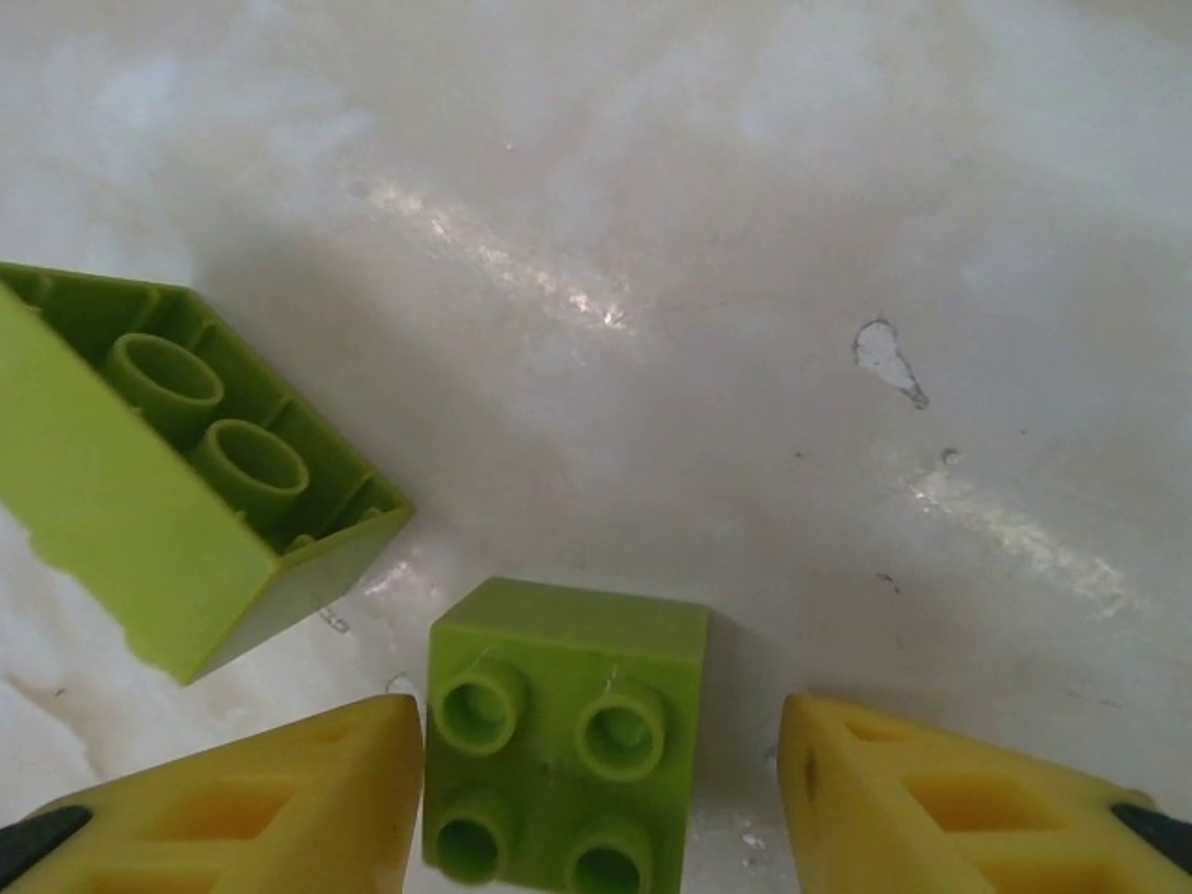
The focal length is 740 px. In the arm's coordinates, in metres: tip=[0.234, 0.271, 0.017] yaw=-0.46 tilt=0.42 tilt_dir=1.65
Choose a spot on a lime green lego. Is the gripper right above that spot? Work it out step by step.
Lime green lego: pixel (172, 474)
Going straight down, the gripper lands at: (601, 731)
Offset right in the image ~ -0.039 m
Offset up in the image ~ 0.035 m
Image right, in the arm's axes = (cos(yaw), sin(yaw)) = (cos(-0.46), sin(-0.46)) = (0.896, -0.444)
Image up, in the arm's axes = (-sin(yaw), cos(yaw)) = (0.444, 0.896)
Move = offset right * image right + offset up * image up = -0.039 * (0.896, -0.444) + 0.035 * (0.444, 0.896) = (-0.019, 0.049) m
New position = tip + move = (0.234, 0.271) + (-0.019, 0.049) = (0.215, 0.320) m
Length of the move = sqrt((-0.019)**2 + 0.049**2) = 0.053 m
Lined up (within 0.02 m)? 0.053 >= 0.02, so no
